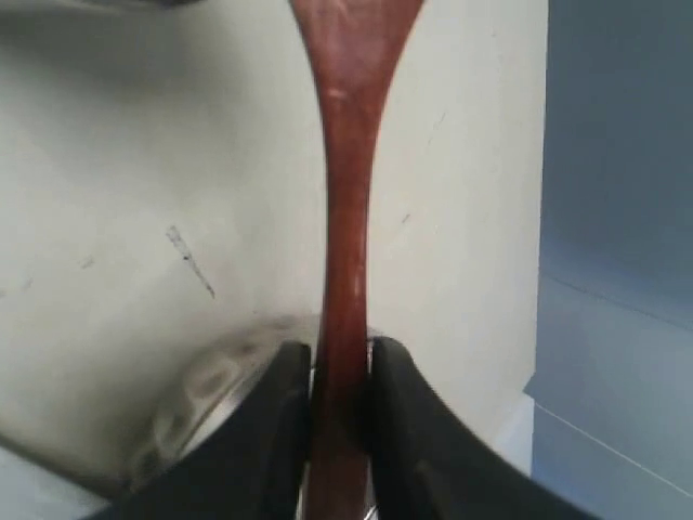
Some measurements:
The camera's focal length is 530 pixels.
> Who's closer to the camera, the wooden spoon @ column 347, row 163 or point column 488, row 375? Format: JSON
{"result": "wooden spoon @ column 347, row 163"}
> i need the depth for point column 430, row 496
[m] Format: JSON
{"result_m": 0.063}
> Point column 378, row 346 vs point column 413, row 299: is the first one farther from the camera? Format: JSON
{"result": false}
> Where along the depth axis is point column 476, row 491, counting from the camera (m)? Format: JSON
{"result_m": 0.065}
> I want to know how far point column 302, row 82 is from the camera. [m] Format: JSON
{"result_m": 0.219}
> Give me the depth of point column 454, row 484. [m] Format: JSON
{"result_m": 0.067}
